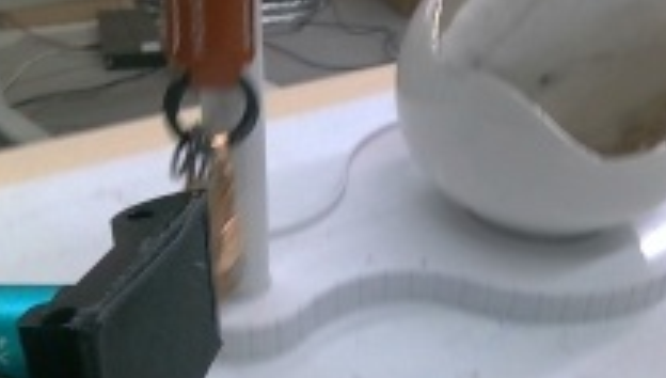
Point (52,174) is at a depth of 0.351 metres.
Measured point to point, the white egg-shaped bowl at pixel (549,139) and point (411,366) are 0.095 metres apart.
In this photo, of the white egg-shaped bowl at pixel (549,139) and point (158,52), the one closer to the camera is the white egg-shaped bowl at pixel (549,139).
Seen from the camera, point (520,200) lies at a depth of 0.262 metres.
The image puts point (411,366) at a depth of 0.245 metres.
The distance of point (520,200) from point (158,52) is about 1.892 metres.
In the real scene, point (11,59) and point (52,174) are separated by 1.859 metres, point to point.
